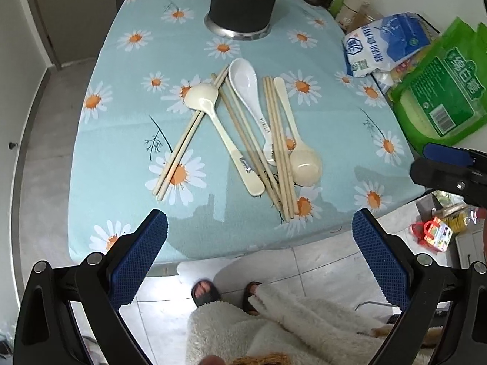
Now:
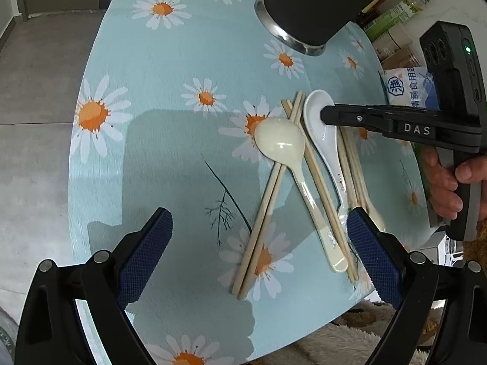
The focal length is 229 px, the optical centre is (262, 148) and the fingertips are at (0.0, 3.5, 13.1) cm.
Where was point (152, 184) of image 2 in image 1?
[116, 130]
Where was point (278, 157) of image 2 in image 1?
[198, 107]
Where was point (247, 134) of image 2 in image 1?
[180, 97]
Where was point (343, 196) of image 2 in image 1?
[266, 135]
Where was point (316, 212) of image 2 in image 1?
[229, 143]
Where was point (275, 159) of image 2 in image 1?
[195, 108]
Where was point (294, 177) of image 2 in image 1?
[210, 119]
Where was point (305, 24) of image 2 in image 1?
[240, 20]
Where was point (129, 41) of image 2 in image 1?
[114, 61]
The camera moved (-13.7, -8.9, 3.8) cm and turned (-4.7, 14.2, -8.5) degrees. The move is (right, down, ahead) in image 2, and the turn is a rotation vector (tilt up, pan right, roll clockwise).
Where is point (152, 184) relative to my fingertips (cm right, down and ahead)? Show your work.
In image 1: (116, 130)
Lens distortion: too large to triangulate
Depth by eye ≈ 13.5 cm
Right of the camera ≈ -7.2 cm
Down from the camera ≈ 2.3 cm
From the fingertips = (right, down, depth) - fingertips = (-7.2, 2.3, 13.5) - (0.0, 3.5, 13.1) = (-7.2, -1.2, 0.4) cm
Would the fingertips close on that exact spot? no
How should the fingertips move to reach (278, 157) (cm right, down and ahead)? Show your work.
In image 1: (198, 107)
Lens distortion: small
Corrected for the turn = (198, 107) rotated by (4.7, -14.2, 8.5) degrees = (138, 67)
Disparity in x = 138 - 278 = -140 px
Pixels from centre = 138 - 262 = -124 px
Depth = (focal length × move right - pixels from centre × move ahead) / disparity = (229 × (-13.7) - (-124) × 3.8) / (-140) = (-3137.3 - (-471.2)) / (-140) = -2666.1 / (-140) = 19.0 cm
Right of the camera = (x - centre x) × depth / focal length = (278 - 262) × 19.0 / 229 = 1.3 cm
Down from the camera = (y - centre y) × depth / focal length = (157 - 148) × 19.0 / 229 = 0.7 cm
From the fingertips = (right, down, depth) - fingertips = (1.3, 0.7, 19.0) - (0.0, 3.5, 13.1) = (1.3, -2.8, 5.9) cm
Would the fingertips close on that exact spot? no
